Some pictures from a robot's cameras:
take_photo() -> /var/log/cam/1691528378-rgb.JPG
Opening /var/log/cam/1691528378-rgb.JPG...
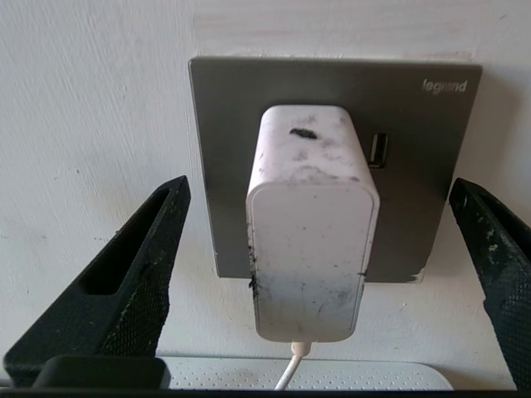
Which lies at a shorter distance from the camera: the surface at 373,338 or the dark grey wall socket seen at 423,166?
the dark grey wall socket seen at 423,166
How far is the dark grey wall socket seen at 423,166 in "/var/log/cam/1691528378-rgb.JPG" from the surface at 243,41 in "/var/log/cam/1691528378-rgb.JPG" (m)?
0.077 meters
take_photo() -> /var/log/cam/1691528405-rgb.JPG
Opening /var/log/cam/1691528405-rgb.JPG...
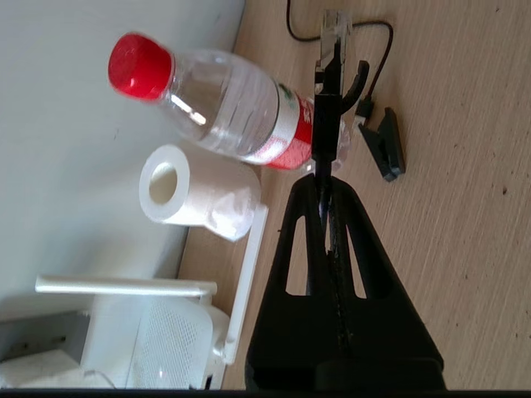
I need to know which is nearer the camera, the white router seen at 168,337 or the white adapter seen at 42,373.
the white adapter
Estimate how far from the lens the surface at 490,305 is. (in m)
0.258 meters
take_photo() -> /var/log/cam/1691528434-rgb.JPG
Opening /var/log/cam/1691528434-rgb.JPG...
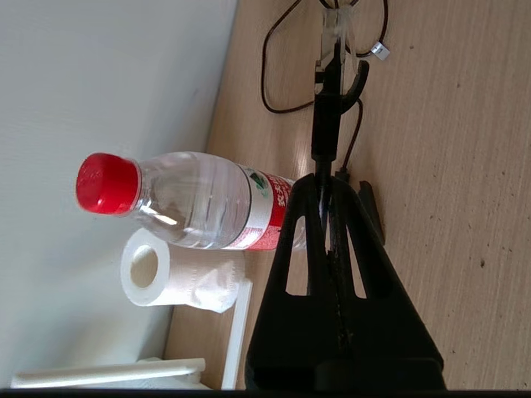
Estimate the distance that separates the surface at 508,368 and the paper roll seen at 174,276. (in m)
0.280 meters
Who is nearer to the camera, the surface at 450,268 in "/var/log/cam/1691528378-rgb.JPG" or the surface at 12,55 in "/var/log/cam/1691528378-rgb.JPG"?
the surface at 12,55 in "/var/log/cam/1691528378-rgb.JPG"
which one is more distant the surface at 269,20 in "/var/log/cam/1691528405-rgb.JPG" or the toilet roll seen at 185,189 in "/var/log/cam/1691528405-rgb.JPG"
the surface at 269,20 in "/var/log/cam/1691528405-rgb.JPG"
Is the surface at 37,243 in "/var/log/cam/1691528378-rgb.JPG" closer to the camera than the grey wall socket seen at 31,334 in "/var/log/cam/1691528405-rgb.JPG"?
yep
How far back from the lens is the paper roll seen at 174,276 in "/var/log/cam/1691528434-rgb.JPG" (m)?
0.339 meters
